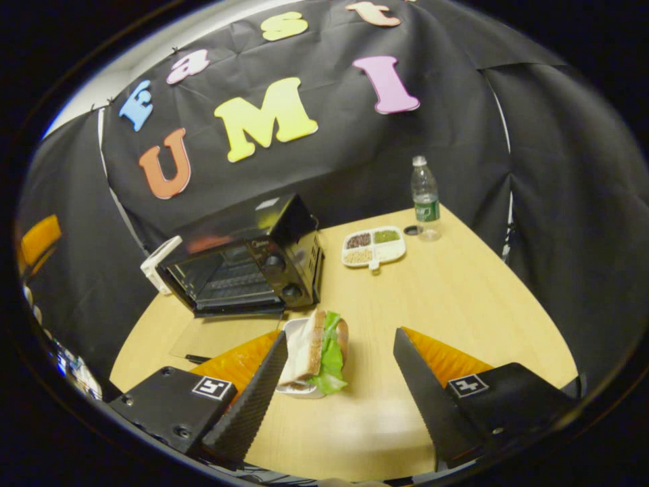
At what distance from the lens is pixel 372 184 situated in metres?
0.70

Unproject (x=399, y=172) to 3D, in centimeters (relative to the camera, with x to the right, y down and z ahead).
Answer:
(25.2, -27.5, 67.1)

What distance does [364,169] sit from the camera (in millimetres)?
681

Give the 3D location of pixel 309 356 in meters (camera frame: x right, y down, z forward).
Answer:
(-0.019, 0.144, 0.213)

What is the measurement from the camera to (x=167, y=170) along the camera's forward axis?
0.70m

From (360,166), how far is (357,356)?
2.068 ft

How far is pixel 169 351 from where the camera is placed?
0.42 meters

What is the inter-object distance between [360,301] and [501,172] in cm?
78.9

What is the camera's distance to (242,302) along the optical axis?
468 mm

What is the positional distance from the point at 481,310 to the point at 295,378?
1.014ft

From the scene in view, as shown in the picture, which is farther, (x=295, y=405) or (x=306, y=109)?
(x=306, y=109)

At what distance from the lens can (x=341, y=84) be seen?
1.764ft

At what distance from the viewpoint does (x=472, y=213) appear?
702mm

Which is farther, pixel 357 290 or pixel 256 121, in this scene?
pixel 256 121

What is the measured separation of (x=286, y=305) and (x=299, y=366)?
0.23 m

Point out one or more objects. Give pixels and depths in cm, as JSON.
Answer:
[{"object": "white holder", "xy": [295, 392], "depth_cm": 22.0}, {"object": "tabletop", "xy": [462, 304], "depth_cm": 30.2}]

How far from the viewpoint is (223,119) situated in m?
0.61

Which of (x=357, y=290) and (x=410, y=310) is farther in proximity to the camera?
(x=357, y=290)
